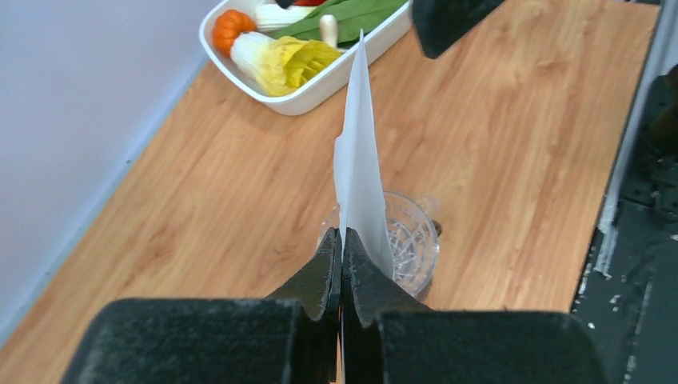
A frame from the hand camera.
[request] Looking at this photo, what's the depth of the spot at pixel x=253, y=141, in centimetres? Number only.
[reply] 58
[request] How much is the distance from the spot at pixel x=236, y=82 to the spot at pixel x=265, y=92, in centimetres? Number only.
[reply] 5
[request] Check whether the spot at pixel x=39, y=255 lies at a greater depth than the spot at pixel x=596, y=269. Return a boolean.
[reply] true
[request] From the viewpoint of this shot, is the spot at pixel x=265, y=92 under 30 cm away? Return a boolean.
[reply] false
